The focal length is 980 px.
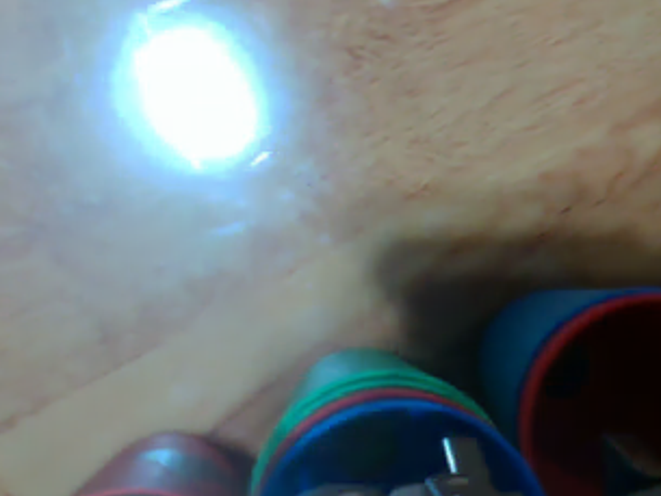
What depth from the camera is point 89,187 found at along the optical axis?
354 millimetres

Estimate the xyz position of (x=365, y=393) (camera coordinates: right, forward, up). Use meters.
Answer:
(0.009, 0.250, -0.037)

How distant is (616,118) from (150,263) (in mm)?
181

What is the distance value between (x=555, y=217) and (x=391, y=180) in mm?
64

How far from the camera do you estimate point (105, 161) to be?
1.159 feet

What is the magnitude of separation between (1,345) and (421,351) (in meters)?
0.152

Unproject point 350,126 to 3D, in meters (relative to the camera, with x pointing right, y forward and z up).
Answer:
(0.007, 0.357, 0.044)

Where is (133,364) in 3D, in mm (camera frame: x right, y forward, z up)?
(-71, 360, -42)

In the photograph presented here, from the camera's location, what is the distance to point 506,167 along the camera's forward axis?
36.2cm

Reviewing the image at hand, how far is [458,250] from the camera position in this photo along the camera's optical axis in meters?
0.363

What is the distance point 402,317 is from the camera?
0.364 meters

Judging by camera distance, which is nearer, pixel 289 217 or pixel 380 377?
pixel 380 377

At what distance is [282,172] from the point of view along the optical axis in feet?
1.172

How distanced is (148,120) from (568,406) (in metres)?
0.187

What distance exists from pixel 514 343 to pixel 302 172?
10.3cm

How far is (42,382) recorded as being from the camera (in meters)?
0.359

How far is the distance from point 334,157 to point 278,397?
0.091 meters

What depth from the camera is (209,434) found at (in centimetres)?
36.4

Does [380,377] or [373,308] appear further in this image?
[373,308]

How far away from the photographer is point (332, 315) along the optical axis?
1.190 feet
